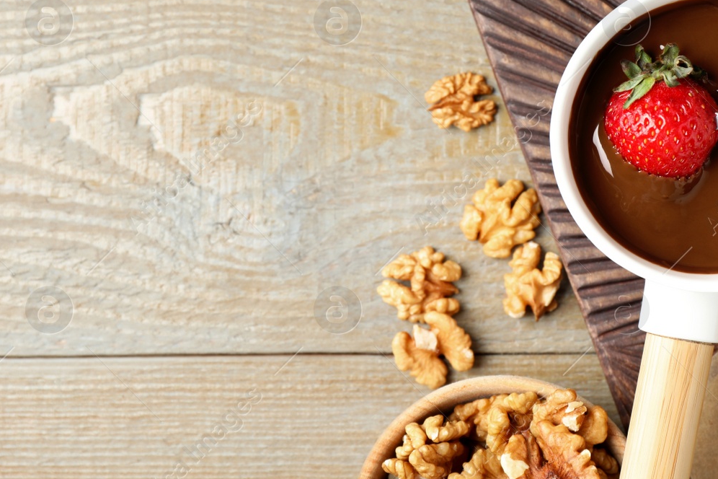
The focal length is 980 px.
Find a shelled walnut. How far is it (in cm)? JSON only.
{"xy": [422, 283], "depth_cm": 35.2}
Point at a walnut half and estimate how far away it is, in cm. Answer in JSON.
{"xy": [551, 477], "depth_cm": 31.3}
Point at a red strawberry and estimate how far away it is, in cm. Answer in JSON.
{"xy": [662, 115], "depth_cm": 27.4}
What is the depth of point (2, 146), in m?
0.368
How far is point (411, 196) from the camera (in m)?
0.361
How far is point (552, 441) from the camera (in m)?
0.312
